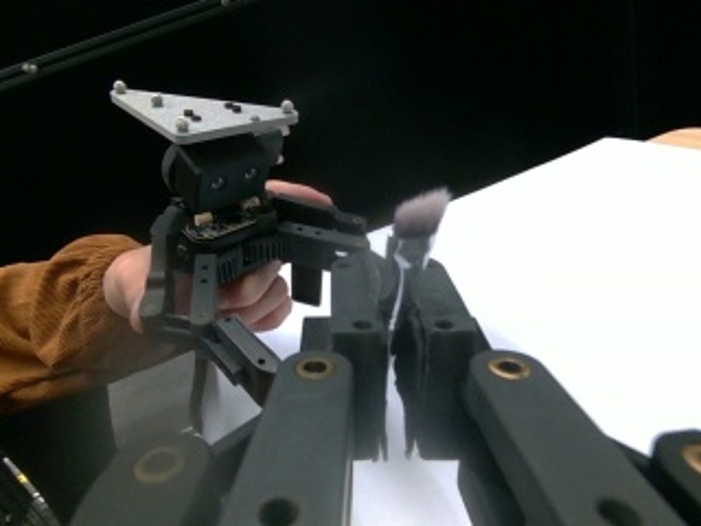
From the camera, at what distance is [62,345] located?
1.013 feet

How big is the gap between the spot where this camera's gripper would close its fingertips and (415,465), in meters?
0.168

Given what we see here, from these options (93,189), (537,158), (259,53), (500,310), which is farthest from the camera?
(537,158)

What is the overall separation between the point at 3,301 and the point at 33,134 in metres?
0.730

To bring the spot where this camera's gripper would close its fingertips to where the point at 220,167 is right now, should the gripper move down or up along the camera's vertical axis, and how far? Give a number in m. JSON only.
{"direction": "up", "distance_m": 0.054}

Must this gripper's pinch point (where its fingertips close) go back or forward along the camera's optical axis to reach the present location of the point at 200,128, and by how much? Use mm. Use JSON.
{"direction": "forward", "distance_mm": 104}

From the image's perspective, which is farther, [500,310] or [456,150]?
[456,150]

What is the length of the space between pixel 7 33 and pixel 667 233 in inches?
41.12

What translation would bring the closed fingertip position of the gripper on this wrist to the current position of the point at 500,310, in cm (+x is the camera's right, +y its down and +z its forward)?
(10.0, 2.5, 22.7)

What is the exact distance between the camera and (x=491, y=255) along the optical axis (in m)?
0.408

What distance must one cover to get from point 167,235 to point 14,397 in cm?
20.7

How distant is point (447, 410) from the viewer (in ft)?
0.263

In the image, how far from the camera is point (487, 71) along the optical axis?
940mm

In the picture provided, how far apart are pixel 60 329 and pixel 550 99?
3.225ft

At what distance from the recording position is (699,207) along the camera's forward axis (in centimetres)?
37.4

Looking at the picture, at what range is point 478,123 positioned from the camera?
3.192ft

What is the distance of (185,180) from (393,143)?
2.534 ft

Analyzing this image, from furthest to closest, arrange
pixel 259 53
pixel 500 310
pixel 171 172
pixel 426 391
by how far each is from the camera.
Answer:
pixel 259 53
pixel 500 310
pixel 171 172
pixel 426 391

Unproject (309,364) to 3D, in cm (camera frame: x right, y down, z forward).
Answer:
(-0.6, 1.5, 7.1)

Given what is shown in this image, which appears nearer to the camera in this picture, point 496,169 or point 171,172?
point 171,172

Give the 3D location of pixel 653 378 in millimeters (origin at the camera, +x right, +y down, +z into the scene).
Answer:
(159, 60, 250)

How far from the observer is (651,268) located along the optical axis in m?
0.328

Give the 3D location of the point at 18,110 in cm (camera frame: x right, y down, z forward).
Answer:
(-62.6, -28.7, 87.4)

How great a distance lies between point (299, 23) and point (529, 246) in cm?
67.9

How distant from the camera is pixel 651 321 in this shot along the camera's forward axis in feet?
0.935

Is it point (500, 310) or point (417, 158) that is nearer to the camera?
point (500, 310)

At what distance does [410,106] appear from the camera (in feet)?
3.079
